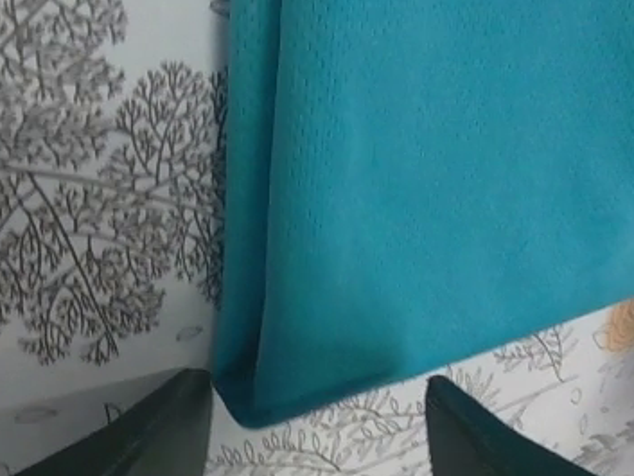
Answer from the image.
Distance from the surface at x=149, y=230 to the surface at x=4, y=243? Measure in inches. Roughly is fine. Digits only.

1

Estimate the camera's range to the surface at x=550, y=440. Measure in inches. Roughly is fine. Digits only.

11

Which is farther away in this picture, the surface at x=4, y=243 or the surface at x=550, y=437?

surface at x=550, y=437

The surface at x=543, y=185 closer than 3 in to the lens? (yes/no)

No.

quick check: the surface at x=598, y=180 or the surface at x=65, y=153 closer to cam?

surface at x=65, y=153

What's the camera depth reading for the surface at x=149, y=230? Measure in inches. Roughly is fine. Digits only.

5

